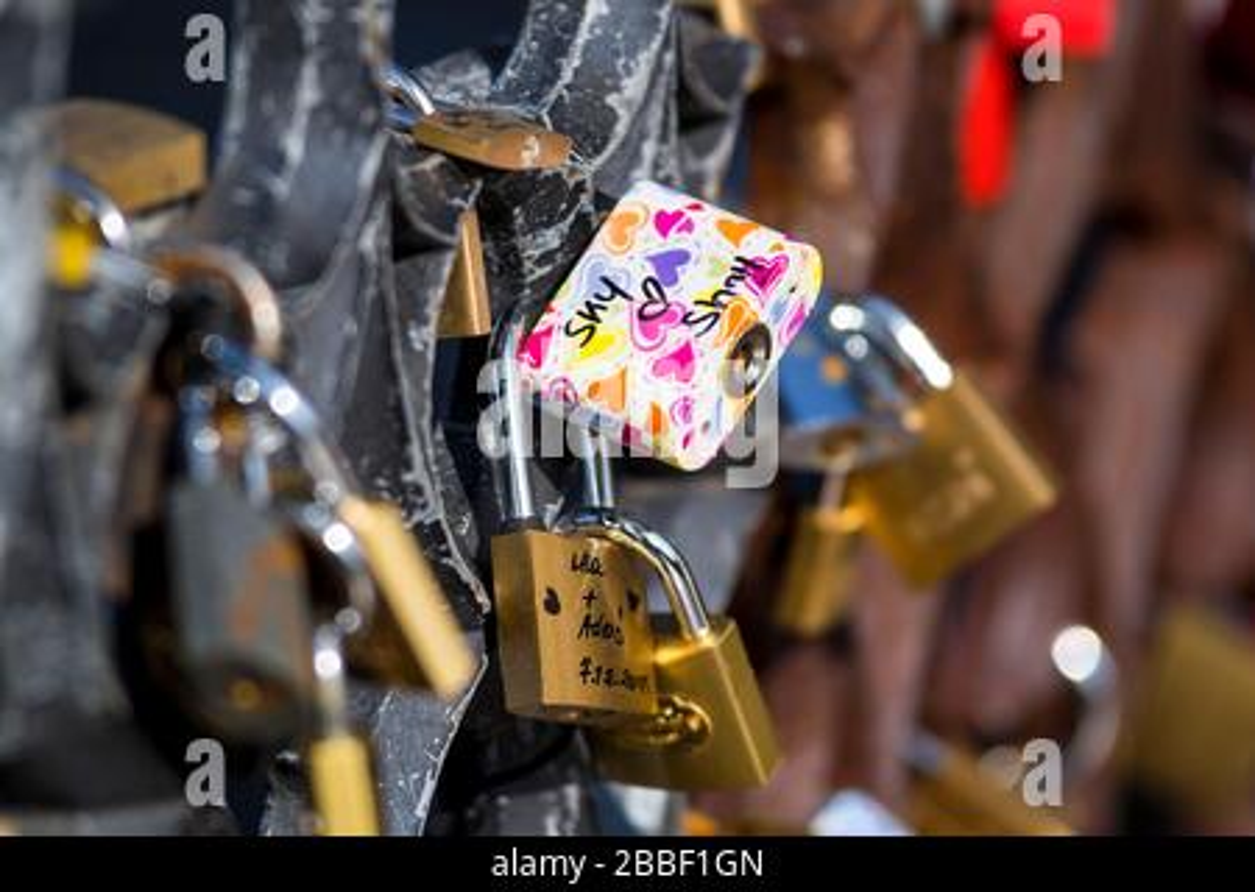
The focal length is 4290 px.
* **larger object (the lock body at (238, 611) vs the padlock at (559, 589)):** the padlock
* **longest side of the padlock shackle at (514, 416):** 0.044 metres
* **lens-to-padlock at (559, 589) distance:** 0.882 metres
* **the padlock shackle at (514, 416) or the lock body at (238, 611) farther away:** the padlock shackle
